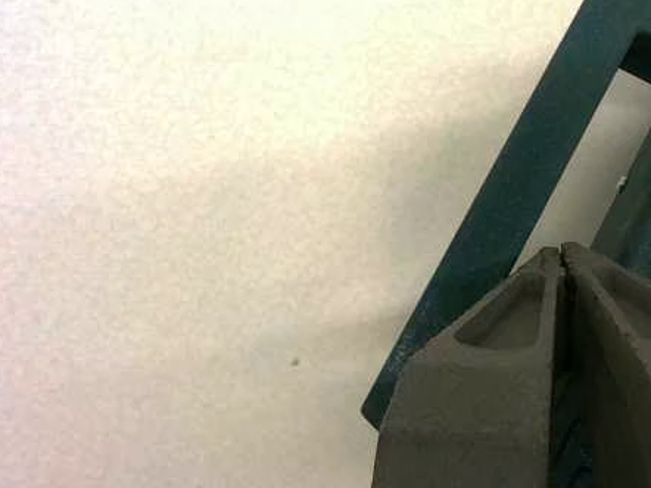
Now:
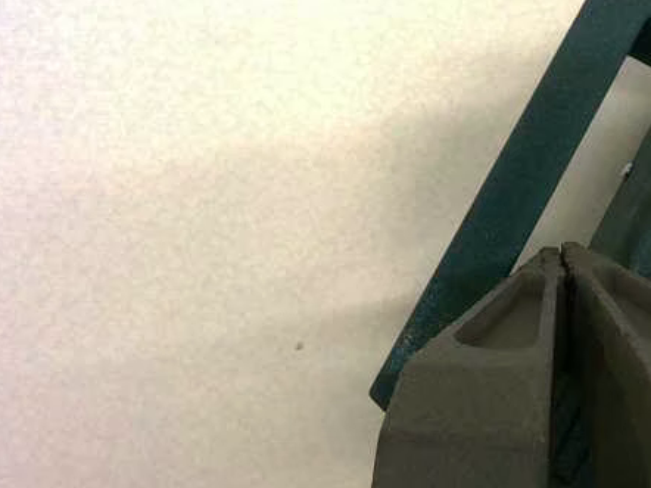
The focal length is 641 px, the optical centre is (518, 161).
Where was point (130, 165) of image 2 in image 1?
[127, 182]
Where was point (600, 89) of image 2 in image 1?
[590, 104]
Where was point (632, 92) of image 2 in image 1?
[626, 104]
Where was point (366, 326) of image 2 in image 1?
[361, 341]
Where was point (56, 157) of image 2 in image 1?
[53, 174]
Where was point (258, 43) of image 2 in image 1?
[254, 59]
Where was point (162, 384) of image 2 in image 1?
[158, 401]
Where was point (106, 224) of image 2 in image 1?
[103, 241]
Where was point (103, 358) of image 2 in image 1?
[99, 376]
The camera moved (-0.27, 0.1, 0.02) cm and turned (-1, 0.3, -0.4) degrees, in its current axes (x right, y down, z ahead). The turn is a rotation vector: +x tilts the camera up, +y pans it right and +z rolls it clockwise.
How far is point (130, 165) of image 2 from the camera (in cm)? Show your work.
Same point in image 1: (127, 182)
Lens distortion: small
Without the rotation = (127, 182) rotated by (1, -0.3, 0.4) degrees = (122, 168)
Disparity in x = 122 - 130 = -8 px, too small to triangulate
Depth ≈ 22.2 cm
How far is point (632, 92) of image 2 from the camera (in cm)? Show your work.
Same point in image 1: (626, 104)
Lens distortion: small
Without the rotation = (626, 104) rotated by (1, -0.3, 0.4) degrees = (623, 94)
Disparity in x = 623 - 632 = -9 px, too small to triangulate
Depth ≈ 23.4 cm
